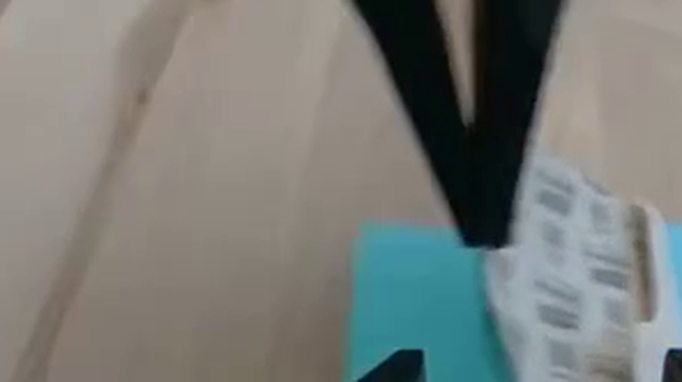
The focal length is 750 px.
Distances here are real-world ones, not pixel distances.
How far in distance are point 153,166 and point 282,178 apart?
3.3 centimetres

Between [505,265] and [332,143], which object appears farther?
[332,143]

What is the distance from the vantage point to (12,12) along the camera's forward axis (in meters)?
0.24

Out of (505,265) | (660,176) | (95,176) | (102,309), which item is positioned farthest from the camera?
(660,176)

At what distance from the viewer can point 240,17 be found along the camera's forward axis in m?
0.25

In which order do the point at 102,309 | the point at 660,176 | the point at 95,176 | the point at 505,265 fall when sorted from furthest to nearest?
the point at 660,176 → the point at 95,176 → the point at 102,309 → the point at 505,265

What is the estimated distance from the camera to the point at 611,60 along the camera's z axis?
10.47 inches

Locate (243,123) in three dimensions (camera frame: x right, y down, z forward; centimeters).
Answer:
(-2.6, -1.9, 22.1)

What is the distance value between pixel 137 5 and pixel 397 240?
11.7 cm

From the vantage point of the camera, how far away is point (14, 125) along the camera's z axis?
0.21 meters

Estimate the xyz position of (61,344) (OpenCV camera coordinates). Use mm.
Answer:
(-59, 34, 172)

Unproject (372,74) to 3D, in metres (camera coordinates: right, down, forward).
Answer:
(0.011, -0.037, 0.242)

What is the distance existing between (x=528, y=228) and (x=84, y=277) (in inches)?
4.06

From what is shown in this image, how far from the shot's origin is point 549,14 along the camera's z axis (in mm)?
111

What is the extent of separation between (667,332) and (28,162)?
0.16 m

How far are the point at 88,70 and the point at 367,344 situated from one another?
0.384 ft

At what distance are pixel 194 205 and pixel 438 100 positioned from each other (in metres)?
0.10

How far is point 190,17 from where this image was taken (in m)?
0.25

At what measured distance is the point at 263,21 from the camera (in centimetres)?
25.1

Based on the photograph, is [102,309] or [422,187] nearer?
[102,309]

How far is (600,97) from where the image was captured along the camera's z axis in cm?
25.2

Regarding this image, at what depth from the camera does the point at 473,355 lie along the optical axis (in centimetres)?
16.5

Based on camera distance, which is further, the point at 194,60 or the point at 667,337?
the point at 194,60
